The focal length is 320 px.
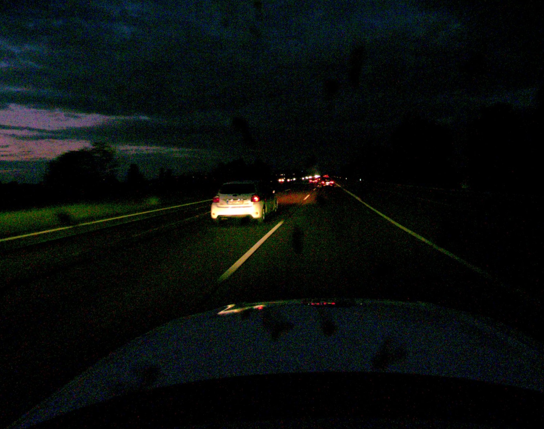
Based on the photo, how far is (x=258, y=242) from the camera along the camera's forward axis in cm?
801

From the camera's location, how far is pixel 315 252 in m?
6.64

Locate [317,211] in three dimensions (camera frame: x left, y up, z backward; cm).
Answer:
(-217, 15, -1480)

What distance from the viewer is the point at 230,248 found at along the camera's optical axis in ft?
24.5

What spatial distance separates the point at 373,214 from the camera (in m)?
12.7

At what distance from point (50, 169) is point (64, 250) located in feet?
155

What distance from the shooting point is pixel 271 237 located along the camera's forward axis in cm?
858

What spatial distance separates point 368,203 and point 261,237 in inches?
438

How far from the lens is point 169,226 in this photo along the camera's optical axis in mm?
10593

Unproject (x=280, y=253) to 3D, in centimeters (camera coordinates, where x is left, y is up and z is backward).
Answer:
(-22, -77, -667)

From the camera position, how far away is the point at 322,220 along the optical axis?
37.8 ft

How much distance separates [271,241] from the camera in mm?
7918

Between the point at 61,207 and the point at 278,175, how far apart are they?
65233 millimetres

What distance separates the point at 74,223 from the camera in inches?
526

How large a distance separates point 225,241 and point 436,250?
493 centimetres

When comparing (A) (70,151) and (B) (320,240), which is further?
(A) (70,151)

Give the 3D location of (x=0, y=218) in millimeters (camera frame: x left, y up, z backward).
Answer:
(7877, -41, -11122)

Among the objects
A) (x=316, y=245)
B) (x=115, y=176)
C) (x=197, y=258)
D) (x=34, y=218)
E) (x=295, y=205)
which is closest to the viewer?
(x=197, y=258)

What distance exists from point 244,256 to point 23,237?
7.47 meters

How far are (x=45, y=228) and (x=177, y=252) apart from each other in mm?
7373

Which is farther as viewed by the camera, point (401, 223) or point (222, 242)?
point (401, 223)

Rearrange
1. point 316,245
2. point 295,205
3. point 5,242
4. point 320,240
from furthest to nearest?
point 295,205 > point 5,242 > point 320,240 > point 316,245

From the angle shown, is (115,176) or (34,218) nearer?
(34,218)
